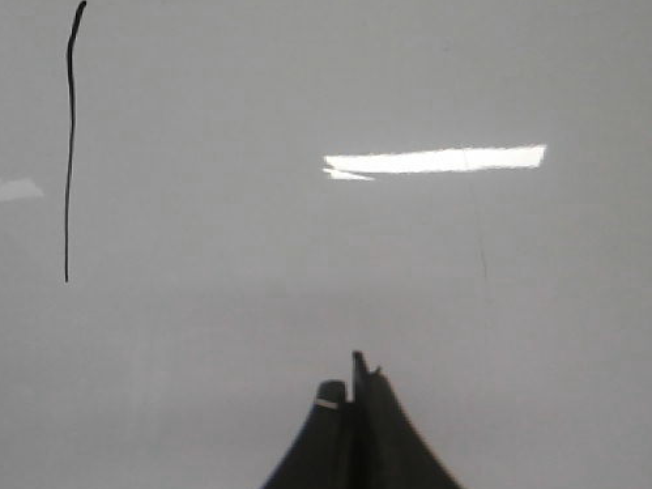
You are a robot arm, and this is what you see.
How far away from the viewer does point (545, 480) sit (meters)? 0.355 m
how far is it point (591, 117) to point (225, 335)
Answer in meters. 0.228 m
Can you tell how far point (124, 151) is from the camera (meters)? 0.358 m
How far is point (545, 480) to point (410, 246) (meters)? 0.151 m
